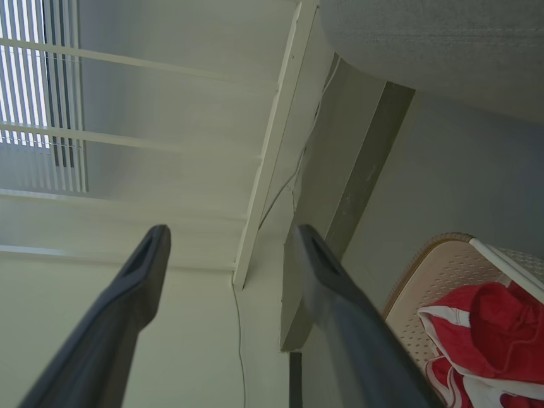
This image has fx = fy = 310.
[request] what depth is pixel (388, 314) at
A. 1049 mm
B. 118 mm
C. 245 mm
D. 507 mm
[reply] D. 507 mm
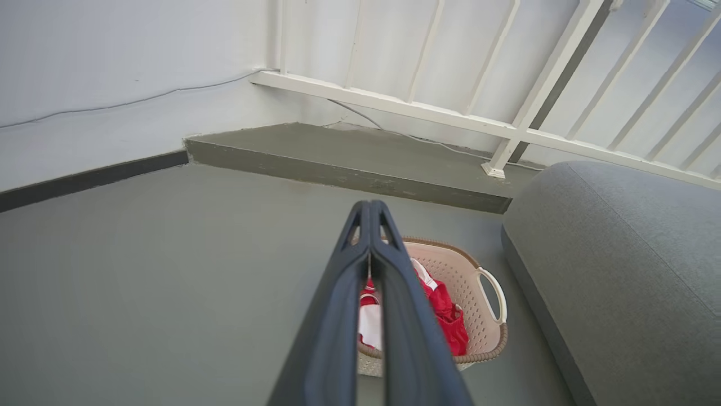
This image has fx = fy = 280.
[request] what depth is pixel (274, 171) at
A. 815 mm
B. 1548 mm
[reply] A. 815 mm
